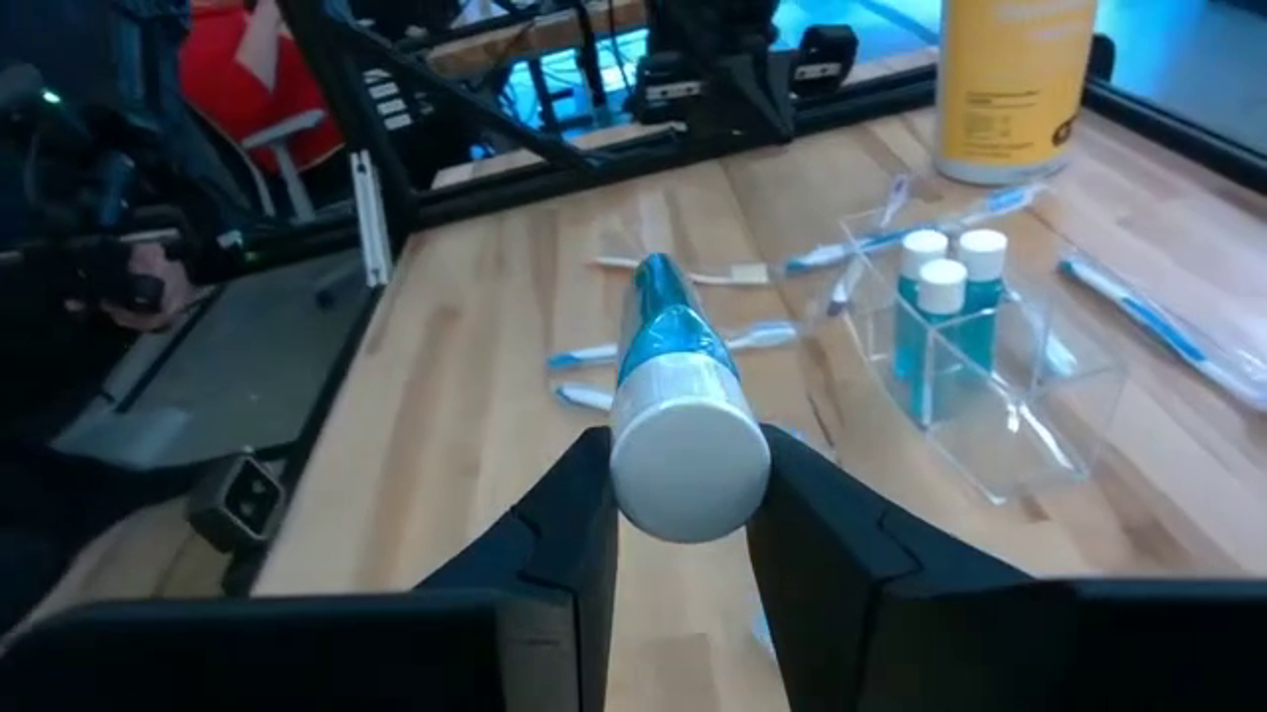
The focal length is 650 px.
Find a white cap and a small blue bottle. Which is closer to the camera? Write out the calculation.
White cap: pixel (687, 451), depth ~ 8.8 cm
Small blue bottle: pixel (943, 275), depth ~ 33.2 cm
Compare the depths: 8.8 < 33.2
Closer to the camera: white cap
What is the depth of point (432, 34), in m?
1.692
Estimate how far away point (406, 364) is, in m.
0.551
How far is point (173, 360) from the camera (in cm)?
240.8
